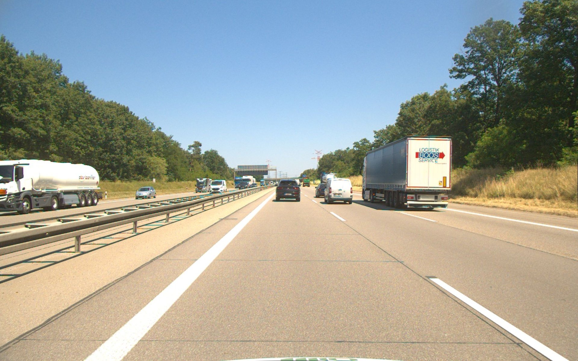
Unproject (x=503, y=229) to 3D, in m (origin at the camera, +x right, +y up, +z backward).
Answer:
(7.25, -1.70, -16.80)

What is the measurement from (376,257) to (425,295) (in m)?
3.42

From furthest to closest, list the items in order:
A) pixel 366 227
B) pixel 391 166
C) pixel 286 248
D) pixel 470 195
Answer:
pixel 470 195, pixel 391 166, pixel 366 227, pixel 286 248

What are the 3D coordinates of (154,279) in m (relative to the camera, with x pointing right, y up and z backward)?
(-2.20, -1.54, -7.70)

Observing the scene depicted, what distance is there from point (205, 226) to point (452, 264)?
9.65 m

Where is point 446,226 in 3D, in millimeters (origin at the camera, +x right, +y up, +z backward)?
(5533, -1679, -17617)

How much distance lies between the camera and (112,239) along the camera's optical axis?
13.2 m

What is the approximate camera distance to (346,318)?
18.1 feet

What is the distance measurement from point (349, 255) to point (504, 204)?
24.8m

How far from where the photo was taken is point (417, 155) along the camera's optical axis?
2639 cm

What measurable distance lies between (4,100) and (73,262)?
63127 millimetres

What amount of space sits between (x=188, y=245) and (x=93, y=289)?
483cm

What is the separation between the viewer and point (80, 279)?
25.1 feet

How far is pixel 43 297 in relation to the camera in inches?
253

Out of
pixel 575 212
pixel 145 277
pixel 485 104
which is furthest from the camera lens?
pixel 485 104

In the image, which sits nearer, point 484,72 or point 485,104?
point 485,104

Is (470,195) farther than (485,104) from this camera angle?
No

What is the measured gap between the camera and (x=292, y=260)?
953 cm

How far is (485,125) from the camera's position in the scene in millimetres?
61029

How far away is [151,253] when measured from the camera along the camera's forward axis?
10.6 metres

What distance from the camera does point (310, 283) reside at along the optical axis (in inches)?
295

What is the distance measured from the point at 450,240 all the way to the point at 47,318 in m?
10.5

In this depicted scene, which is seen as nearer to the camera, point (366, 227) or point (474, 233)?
point (474, 233)
